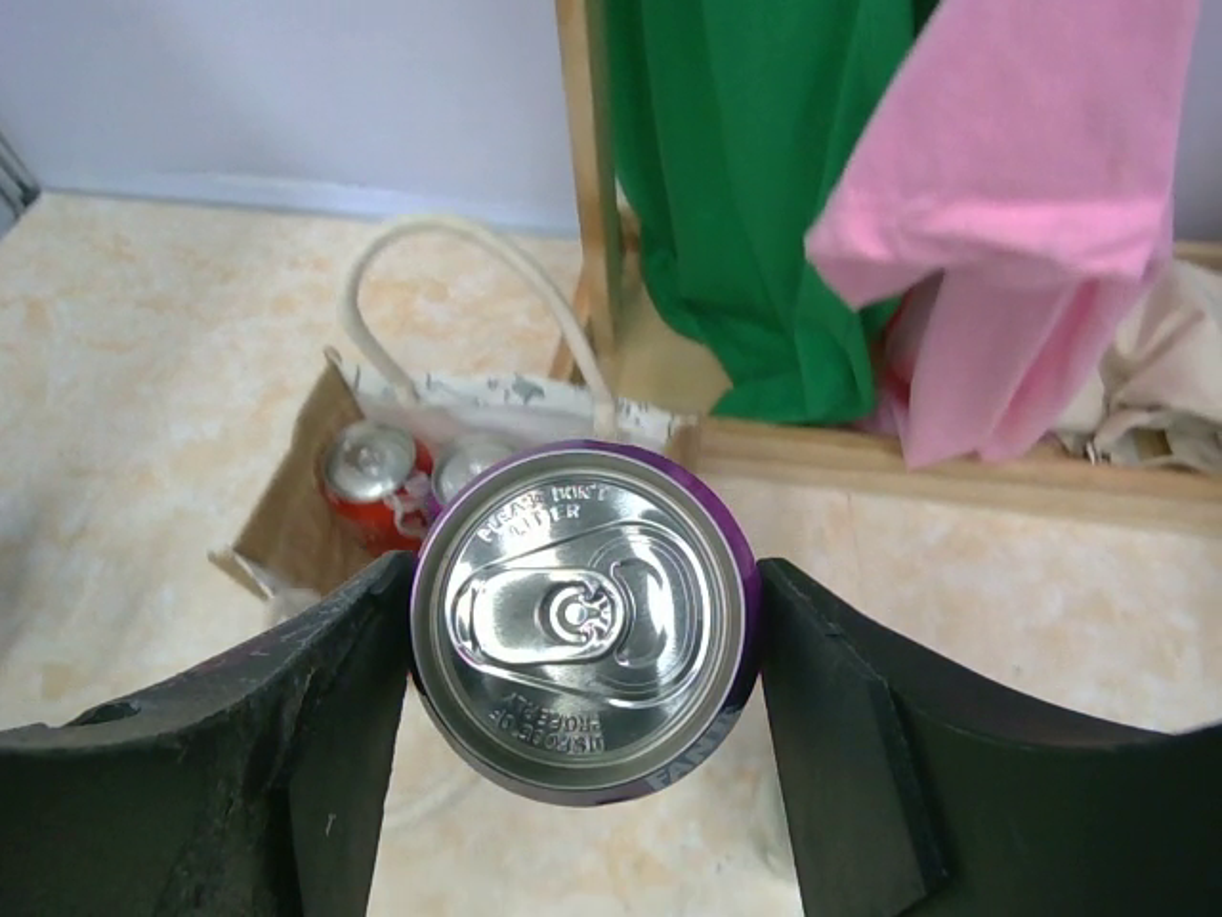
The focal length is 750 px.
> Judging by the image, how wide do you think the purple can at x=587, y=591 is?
5.7 cm
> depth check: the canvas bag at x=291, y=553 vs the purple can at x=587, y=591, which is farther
The canvas bag
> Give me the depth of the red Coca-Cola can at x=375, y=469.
42.6 cm
